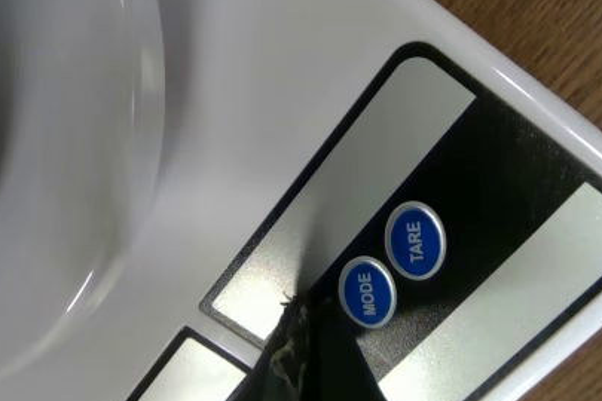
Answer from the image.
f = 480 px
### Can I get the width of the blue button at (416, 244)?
I'd say 1.1 cm.

